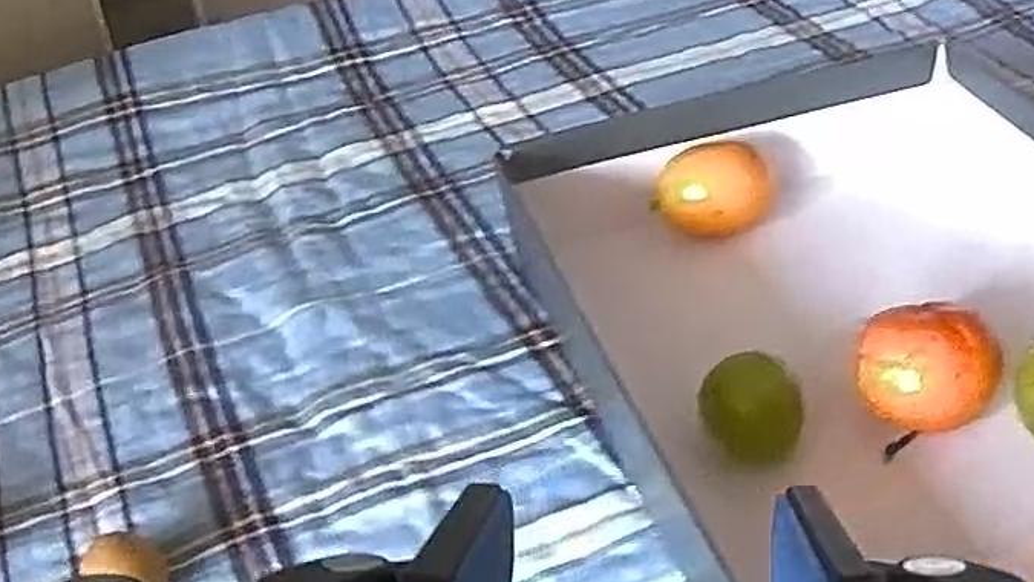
From the camera's viewpoint, the closer of the cloth at (199,290) and the green fruit at (752,408) is the green fruit.
Side to side, the width of the green fruit at (752,408) is about 1 inch.
From the lens, the small orange fruit at (719,187) is about 15 inches away.
Looking through the camera, the white tray is about 16 inches away.
The distance from the white tray at (932,179) to the small orange fruit at (719,187) is 3 inches.
